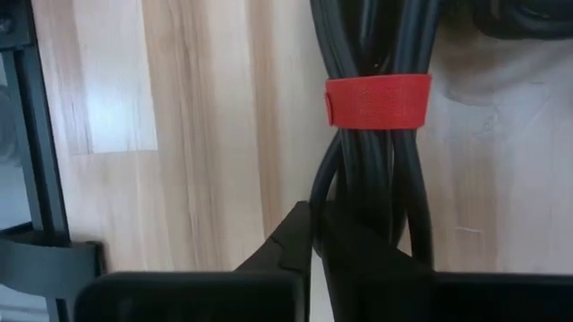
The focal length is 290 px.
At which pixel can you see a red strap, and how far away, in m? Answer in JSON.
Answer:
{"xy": [378, 100], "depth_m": 0.078}

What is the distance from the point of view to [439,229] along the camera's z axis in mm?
94

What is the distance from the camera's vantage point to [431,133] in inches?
3.53

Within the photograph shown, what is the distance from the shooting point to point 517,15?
0.253 feet

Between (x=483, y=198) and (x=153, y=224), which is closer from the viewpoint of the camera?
(x=483, y=198)

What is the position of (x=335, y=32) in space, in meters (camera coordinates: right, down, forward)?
(0.014, -0.038, 0.084)

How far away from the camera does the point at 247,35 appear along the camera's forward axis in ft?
0.316

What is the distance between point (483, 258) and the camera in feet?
0.305

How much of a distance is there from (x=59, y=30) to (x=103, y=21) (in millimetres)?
21

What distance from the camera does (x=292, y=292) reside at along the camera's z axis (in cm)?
3.5

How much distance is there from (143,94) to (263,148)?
0.166ft

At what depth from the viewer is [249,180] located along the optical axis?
10.5 cm

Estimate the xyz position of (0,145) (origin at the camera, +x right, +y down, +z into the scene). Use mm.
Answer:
(-128, -8, 128)

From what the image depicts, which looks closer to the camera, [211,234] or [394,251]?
[394,251]

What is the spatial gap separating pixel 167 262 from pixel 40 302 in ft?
0.249

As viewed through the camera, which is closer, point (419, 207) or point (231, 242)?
point (419, 207)

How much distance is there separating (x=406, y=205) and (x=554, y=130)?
0.153ft

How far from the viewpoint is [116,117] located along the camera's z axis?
0.371ft
